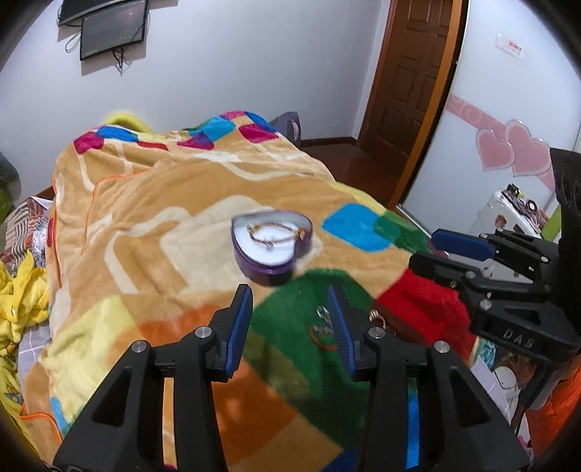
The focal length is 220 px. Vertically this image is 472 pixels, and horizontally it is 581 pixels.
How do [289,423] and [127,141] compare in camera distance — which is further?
[127,141]

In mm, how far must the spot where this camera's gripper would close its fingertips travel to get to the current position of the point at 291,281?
116

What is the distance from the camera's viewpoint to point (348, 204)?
0.362 m

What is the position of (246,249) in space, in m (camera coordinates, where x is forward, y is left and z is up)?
(0.240, 0.049, -0.016)

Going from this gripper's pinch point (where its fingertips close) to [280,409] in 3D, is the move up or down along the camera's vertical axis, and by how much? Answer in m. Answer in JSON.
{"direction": "down", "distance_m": 0.104}

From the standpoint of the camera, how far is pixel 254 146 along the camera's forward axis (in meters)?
0.666

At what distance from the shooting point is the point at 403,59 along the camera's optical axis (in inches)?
49.77

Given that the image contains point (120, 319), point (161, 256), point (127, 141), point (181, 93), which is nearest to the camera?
point (120, 319)

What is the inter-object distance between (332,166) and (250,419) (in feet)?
5.973

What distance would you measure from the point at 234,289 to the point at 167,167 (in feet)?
0.864

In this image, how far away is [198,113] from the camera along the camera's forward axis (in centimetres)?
121.2

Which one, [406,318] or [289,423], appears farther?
[406,318]

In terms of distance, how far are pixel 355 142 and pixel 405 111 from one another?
712 millimetres

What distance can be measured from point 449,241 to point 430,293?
12.3cm

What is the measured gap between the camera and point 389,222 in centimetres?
34.9

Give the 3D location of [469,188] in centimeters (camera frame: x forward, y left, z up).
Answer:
(83.6, -89.2, 22.7)

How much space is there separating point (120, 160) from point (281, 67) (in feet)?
4.460

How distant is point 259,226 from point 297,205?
8.5 centimetres

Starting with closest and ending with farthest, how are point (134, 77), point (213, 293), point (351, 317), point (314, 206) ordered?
point (351, 317) → point (213, 293) → point (314, 206) → point (134, 77)

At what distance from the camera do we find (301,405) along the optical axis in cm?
14.3

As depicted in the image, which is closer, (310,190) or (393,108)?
(310,190)

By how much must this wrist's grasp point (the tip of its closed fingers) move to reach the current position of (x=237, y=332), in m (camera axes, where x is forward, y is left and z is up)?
(-0.047, 0.022, -0.005)

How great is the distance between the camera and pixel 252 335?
7.58 inches

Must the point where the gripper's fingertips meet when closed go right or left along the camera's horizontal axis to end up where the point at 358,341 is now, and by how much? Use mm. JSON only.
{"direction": "right", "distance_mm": 26}

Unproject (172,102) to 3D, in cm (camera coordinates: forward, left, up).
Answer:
(105.6, 73.3, 81.2)

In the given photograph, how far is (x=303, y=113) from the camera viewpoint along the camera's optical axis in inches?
65.42

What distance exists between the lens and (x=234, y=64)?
108.9cm
